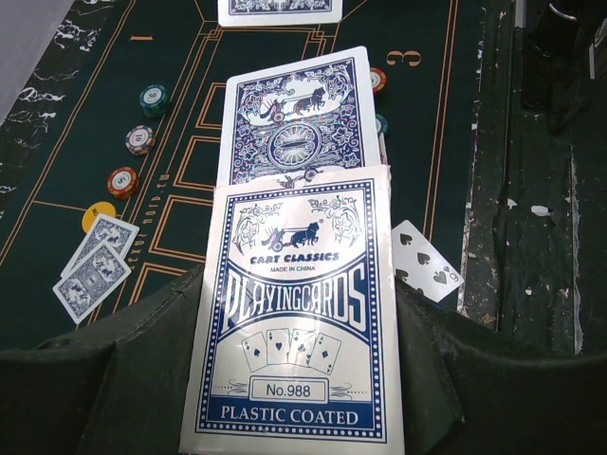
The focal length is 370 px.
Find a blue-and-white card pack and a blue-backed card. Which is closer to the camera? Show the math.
Blue-and-white card pack: at (296, 373), depth ≈ 10.7 cm
Blue-backed card: at (294, 14), depth ≈ 55.6 cm
Depths: 10.7 < 55.6
Answer: blue-and-white card pack
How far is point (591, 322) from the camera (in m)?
0.34
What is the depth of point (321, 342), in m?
0.11
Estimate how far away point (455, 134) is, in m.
0.44
